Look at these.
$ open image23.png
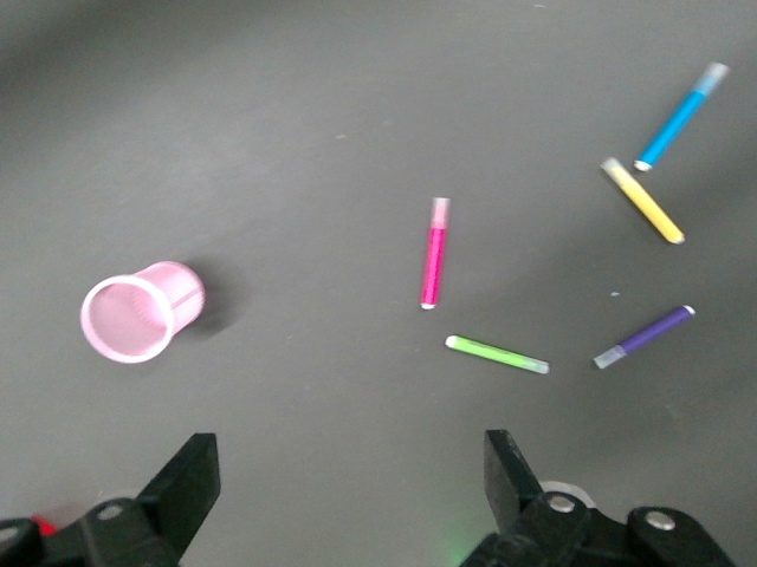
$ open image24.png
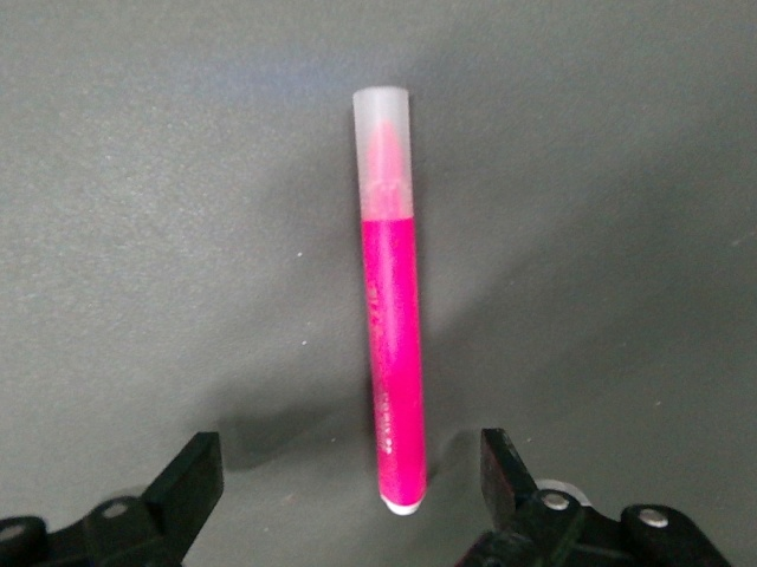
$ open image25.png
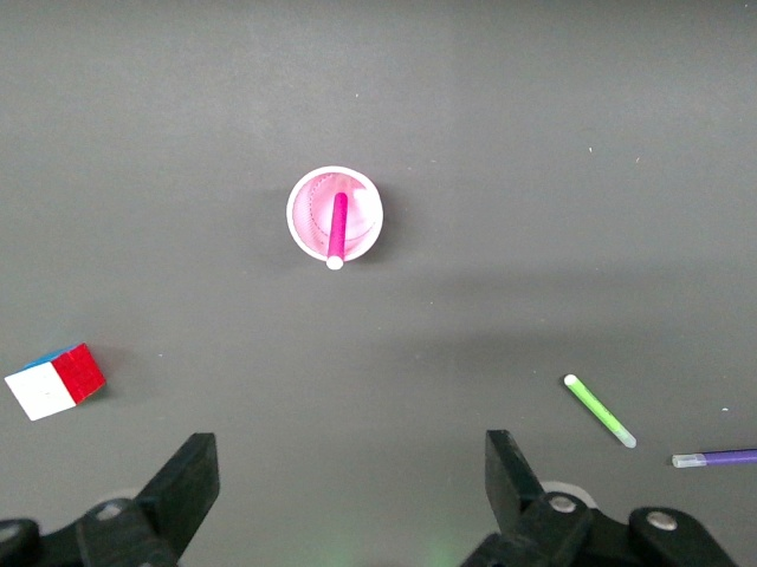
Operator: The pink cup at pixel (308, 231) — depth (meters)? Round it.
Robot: 0.48
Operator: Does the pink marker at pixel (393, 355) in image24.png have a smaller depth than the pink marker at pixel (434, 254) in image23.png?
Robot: Yes
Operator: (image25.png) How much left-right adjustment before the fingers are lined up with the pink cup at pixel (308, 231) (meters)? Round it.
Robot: left 0.07
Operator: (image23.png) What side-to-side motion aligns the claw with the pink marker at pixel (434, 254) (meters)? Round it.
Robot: right 0.07
